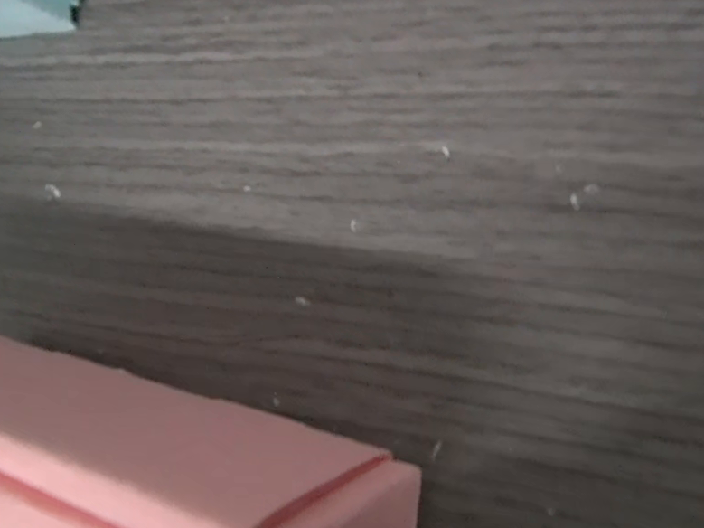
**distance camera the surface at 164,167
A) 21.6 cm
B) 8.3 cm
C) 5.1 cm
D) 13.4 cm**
D

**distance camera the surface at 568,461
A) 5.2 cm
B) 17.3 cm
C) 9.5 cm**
C

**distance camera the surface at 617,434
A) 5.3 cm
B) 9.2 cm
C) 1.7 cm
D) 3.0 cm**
B

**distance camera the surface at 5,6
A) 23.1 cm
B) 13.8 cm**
B

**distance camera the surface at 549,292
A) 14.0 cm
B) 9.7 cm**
B

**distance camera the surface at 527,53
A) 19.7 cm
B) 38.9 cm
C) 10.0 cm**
C

